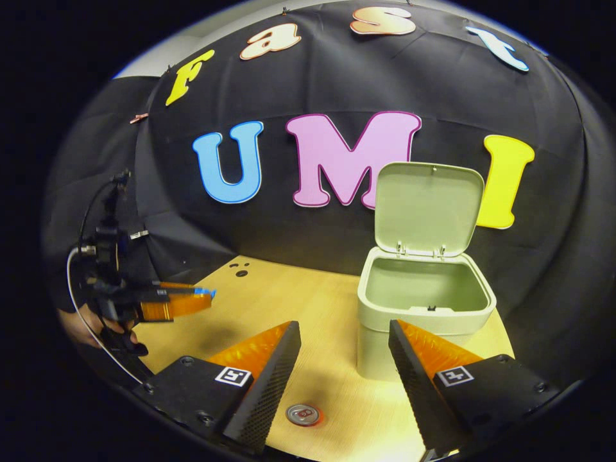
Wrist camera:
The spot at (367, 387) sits 0.293 m from the camera.
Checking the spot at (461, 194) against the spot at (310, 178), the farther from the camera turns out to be the spot at (310, 178).
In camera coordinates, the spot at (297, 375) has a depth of 0.356 m.
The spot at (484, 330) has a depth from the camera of 0.348 m.
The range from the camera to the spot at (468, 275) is 0.277 m.
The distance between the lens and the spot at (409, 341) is 0.098 m.
